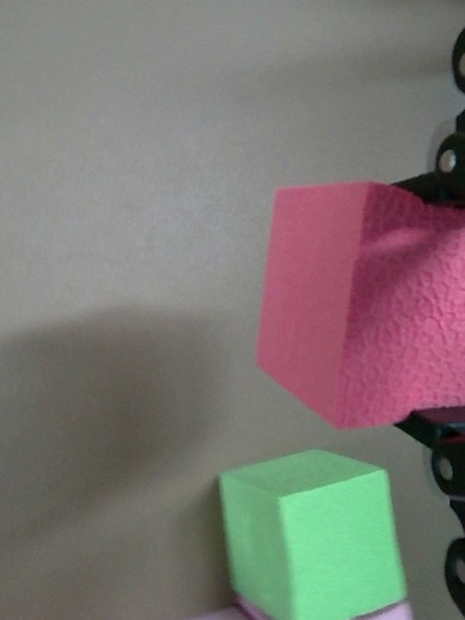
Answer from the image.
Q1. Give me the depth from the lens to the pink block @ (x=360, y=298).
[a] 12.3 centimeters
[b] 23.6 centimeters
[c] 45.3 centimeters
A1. [a]

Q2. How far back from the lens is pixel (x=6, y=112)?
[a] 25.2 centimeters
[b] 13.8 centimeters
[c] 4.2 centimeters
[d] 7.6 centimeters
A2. [a]

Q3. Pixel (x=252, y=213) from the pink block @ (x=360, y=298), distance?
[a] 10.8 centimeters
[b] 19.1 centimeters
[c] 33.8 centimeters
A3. [b]

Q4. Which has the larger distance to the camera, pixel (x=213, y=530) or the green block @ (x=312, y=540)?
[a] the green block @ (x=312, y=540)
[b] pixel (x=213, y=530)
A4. [b]

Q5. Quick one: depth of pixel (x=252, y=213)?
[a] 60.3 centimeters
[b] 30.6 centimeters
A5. [b]

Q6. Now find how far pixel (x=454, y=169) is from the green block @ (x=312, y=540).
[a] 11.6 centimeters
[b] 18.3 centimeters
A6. [b]

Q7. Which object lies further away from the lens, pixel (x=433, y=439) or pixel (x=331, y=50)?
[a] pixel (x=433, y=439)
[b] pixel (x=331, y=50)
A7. [b]

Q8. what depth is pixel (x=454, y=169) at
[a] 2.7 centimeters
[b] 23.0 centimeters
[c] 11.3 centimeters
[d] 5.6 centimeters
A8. [c]

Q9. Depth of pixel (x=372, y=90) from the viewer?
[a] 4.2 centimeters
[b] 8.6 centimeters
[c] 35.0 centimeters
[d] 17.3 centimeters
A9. [c]

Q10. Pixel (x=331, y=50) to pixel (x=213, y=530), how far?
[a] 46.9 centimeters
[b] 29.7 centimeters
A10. [b]

